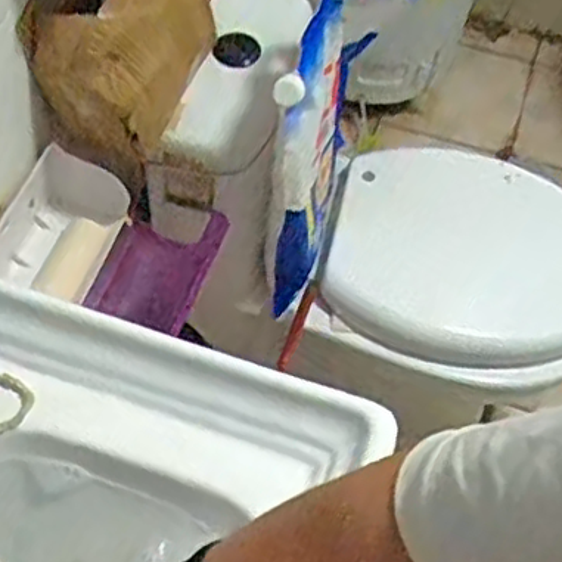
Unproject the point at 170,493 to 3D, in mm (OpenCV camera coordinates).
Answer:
(-95, 182, 742)

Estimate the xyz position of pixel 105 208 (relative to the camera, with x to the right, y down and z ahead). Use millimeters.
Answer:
(-203, -83, 1011)

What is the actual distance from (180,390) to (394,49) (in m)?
1.168

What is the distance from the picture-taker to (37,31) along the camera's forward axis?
877mm

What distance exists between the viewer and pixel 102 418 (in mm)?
752

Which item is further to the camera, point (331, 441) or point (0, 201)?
point (0, 201)

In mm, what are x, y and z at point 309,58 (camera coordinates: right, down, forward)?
(28, -232, 934)

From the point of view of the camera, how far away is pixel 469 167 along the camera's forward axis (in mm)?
1344

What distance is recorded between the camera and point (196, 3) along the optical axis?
3.214 ft

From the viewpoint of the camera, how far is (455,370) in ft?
4.076

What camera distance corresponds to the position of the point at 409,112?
189.7cm

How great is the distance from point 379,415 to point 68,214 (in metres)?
0.486

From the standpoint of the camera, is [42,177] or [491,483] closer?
[491,483]

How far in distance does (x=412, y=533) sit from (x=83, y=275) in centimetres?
71.8

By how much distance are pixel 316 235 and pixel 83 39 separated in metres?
0.480

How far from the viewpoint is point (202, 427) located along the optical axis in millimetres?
746

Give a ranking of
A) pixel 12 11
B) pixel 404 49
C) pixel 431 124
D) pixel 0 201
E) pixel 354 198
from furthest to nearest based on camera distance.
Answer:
pixel 431 124 → pixel 404 49 → pixel 354 198 → pixel 0 201 → pixel 12 11

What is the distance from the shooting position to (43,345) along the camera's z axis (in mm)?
769

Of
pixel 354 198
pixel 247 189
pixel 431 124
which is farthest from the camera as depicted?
pixel 431 124

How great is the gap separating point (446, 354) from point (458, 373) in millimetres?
32

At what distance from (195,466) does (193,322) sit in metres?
0.568

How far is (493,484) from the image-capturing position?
352 millimetres

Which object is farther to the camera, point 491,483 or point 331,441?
point 331,441
